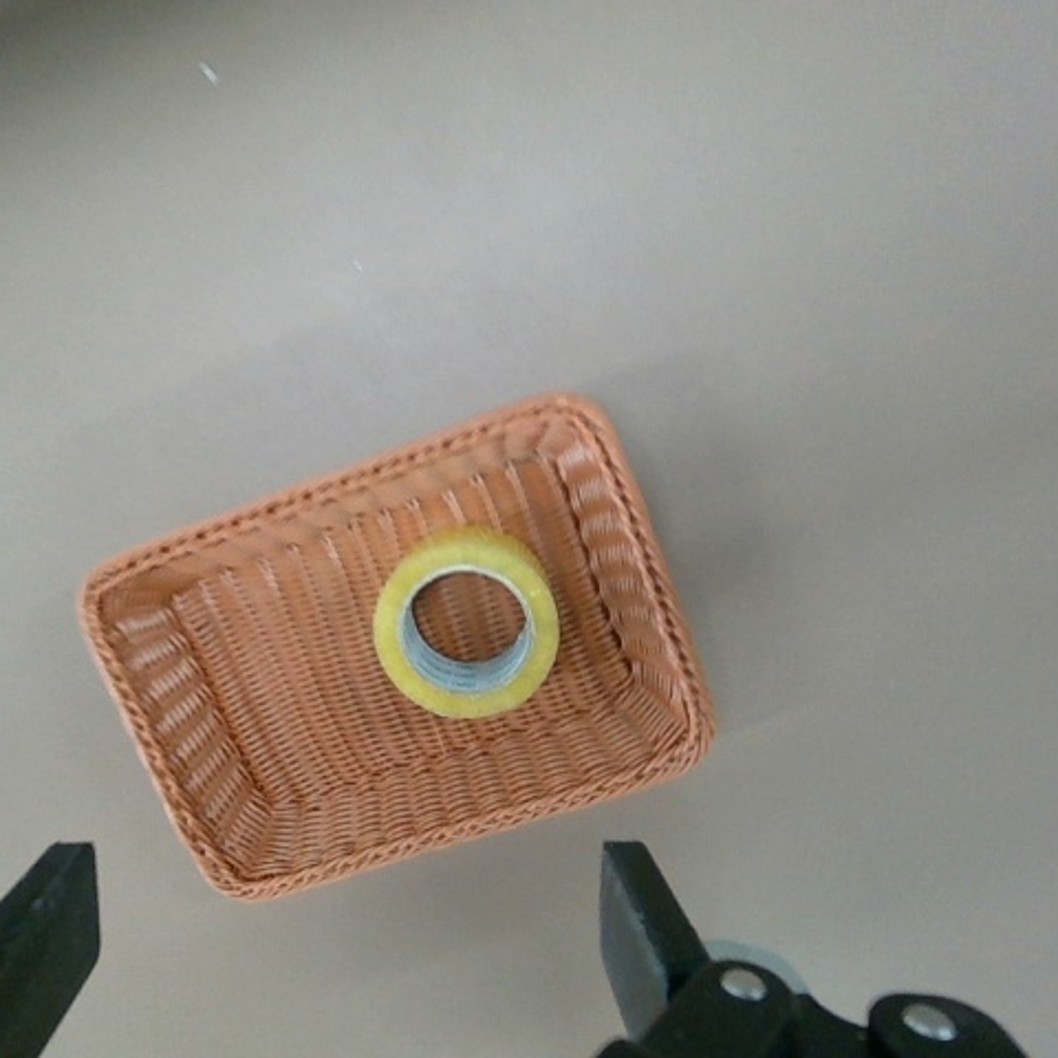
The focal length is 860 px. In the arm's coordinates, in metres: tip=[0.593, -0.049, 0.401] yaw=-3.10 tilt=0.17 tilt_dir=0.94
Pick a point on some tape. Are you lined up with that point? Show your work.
Tape: at (435, 682)
Spot straight below the gripper: (453, 501)
Offset right in the image ≈ -0.009 m
Offset up in the image ≈ -0.104 m
Image right, in the arm's axes = (cos(yaw), sin(yaw)) = (cos(-3.10), sin(-3.10)) = (-0.999, -0.042)
Image up, in the arm's axes = (-sin(yaw), cos(yaw)) = (0.042, -0.999)
Move = offset right × image right + offset up × image up = -0.009 × (-0.999, -0.042) + (-0.104) × (0.042, -0.999) = (0.005, 0.104) m
Goal = tip + move = (0.593, -0.049) + (0.005, 0.104) = (0.598, 0.055) m
Distance to move = √(0.005² + 0.104²) = 0.104 m
Lined up (within 0.02 m)? 0.104 ≥ 0.02, so no
